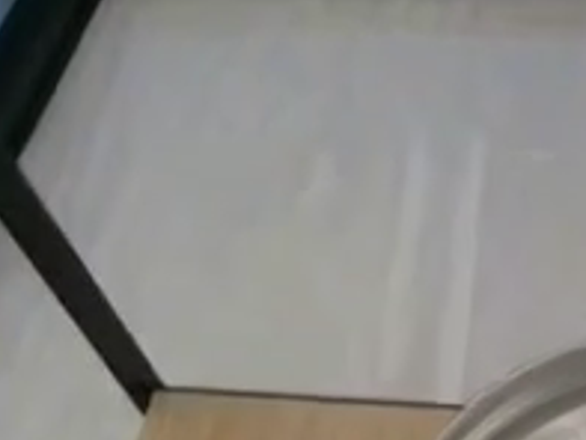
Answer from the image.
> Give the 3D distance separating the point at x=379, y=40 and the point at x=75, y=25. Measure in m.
~0.123 metres
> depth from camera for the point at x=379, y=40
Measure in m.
The camera is 0.387 metres from the point at x=379, y=40.
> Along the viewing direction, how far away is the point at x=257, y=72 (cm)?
It's 39.1 centimetres away.
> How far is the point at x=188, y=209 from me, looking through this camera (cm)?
About 35.1 centimetres from the camera.
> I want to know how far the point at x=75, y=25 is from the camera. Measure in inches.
The depth is 16.8 inches.
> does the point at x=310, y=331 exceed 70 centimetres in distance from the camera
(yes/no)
no
